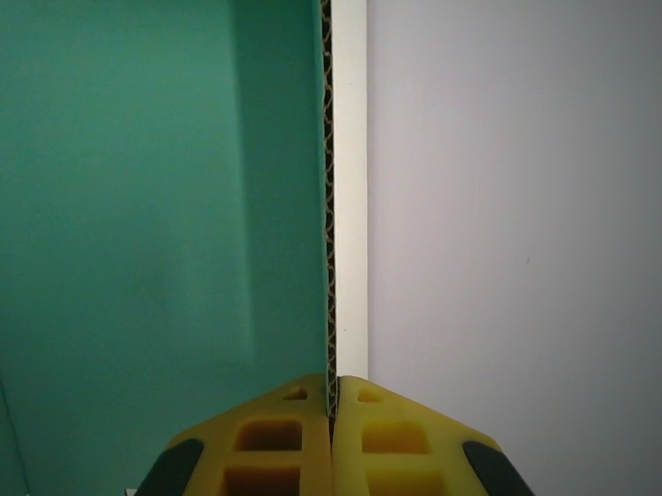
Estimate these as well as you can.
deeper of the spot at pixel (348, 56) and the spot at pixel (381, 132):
the spot at pixel (381, 132)
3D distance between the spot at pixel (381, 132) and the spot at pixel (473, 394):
13.1 inches
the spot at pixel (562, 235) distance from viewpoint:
16.0 inches
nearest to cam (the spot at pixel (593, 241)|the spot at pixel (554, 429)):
the spot at pixel (593, 241)
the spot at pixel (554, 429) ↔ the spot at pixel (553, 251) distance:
8.4 inches
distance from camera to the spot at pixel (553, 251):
16.3 inches
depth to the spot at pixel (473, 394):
19.4 inches
